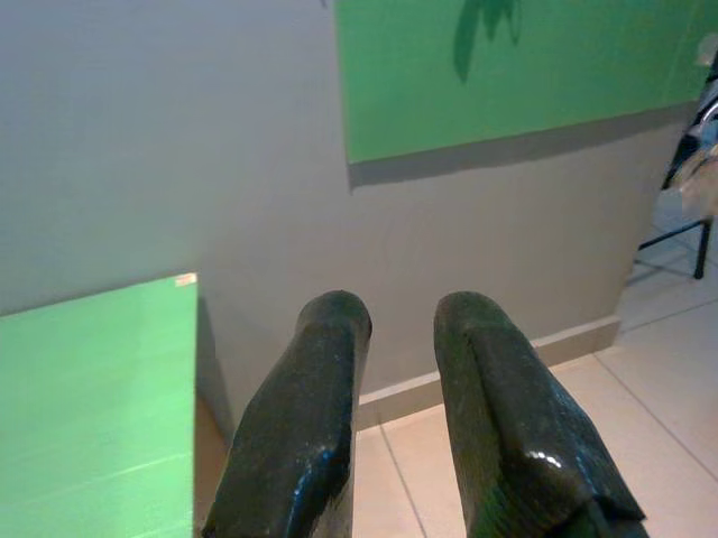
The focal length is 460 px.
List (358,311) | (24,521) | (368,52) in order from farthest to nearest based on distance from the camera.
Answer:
1. (368,52)
2. (24,521)
3. (358,311)

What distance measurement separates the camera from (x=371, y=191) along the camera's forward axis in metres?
0.661

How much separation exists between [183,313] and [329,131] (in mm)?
301

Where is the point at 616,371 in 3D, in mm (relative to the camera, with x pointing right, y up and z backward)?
(594, -233, -1054)

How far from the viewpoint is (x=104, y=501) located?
38.8 centimetres

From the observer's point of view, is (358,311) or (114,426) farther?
(114,426)

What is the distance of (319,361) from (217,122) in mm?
538

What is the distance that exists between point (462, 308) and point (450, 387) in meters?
0.014

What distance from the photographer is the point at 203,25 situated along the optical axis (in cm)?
48.5

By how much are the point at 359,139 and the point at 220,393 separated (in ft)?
1.629

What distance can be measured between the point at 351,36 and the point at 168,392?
17.76 inches

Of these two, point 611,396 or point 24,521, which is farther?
point 611,396

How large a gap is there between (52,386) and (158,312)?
0.461 feet

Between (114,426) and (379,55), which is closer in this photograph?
(114,426)

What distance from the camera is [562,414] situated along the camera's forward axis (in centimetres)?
6.1

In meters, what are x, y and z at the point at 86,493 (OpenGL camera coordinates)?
(-0.238, -0.193, -0.395)

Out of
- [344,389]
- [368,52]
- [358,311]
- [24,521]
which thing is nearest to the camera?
[344,389]

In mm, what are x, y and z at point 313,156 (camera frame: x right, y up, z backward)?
(-63, 152, -604)

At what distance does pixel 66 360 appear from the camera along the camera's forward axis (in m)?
0.534

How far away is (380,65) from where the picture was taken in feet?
1.832

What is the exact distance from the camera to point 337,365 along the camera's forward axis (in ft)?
0.227

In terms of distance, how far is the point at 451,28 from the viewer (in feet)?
1.817

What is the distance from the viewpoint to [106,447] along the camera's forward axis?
43.0cm
